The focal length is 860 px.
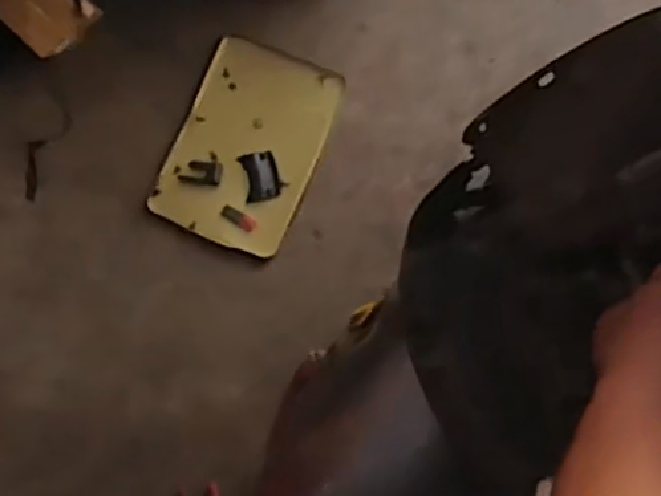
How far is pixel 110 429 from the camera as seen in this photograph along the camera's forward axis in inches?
50.63

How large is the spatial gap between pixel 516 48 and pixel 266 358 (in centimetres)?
61.1

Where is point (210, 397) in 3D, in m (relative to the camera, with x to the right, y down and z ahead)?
(-0.182, 0.224, 1.302)

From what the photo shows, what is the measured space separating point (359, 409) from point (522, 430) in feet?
0.730

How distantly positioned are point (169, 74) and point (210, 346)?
0.423 meters

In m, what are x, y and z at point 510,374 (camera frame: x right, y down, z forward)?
(0.137, 0.096, 0.669)

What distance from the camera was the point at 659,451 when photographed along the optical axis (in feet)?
1.371

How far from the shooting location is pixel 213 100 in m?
1.323

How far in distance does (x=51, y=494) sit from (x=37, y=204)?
434mm

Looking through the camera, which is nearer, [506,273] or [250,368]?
[506,273]

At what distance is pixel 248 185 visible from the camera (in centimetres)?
131.0

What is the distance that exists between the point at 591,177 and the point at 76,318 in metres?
0.922

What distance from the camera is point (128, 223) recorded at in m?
1.302

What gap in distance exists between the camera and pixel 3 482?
127.4 cm

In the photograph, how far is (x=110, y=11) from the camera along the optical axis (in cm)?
126.5

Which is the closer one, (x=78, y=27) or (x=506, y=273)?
(x=506, y=273)

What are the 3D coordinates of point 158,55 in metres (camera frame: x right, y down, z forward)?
(-0.266, -0.299, 1.305)

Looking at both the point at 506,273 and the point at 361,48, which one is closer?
the point at 506,273

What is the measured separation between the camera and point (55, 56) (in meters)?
1.255

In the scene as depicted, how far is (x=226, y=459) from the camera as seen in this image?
51.25 inches

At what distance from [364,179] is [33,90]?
0.522 m
